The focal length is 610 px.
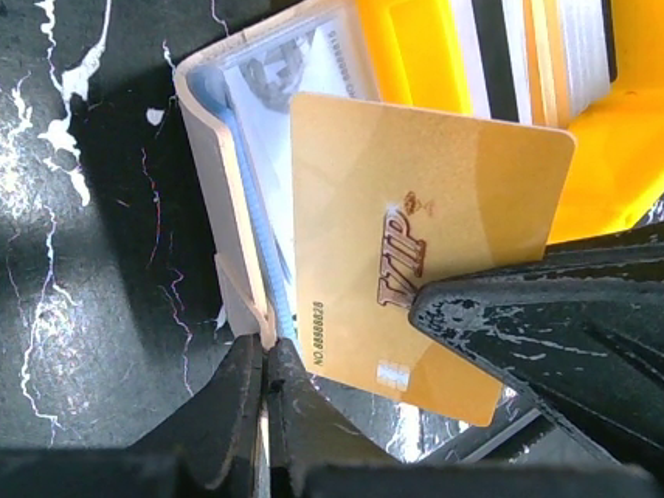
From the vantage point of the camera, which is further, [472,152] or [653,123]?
[653,123]

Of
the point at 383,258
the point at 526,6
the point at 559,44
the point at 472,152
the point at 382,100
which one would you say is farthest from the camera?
the point at 559,44

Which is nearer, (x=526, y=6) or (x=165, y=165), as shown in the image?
(x=165, y=165)

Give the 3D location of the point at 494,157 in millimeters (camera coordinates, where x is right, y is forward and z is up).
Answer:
(30, 117, 17)

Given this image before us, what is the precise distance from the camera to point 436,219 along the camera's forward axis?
128 mm

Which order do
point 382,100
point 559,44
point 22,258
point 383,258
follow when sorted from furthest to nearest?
point 559,44 → point 382,100 → point 22,258 → point 383,258

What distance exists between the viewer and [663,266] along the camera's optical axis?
11.3 cm

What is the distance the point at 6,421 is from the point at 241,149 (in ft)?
0.373

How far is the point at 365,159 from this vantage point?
0.126 m

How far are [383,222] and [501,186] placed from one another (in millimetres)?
26

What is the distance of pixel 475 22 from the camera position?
245mm

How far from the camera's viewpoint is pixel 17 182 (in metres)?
0.166

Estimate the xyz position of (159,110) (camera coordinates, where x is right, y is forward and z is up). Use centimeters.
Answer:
(-5.5, 19.0, 4.4)

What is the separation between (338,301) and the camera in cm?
15.1

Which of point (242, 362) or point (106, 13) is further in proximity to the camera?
point (106, 13)

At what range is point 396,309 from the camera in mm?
146

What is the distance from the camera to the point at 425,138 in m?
0.119

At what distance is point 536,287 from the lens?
0.397 ft

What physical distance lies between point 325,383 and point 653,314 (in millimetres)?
167

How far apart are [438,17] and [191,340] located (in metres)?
0.138

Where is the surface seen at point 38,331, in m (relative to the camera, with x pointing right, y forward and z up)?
(-0.090, 0.177, -0.025)

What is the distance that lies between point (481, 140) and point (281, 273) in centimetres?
11.5

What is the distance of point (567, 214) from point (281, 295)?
0.116 m
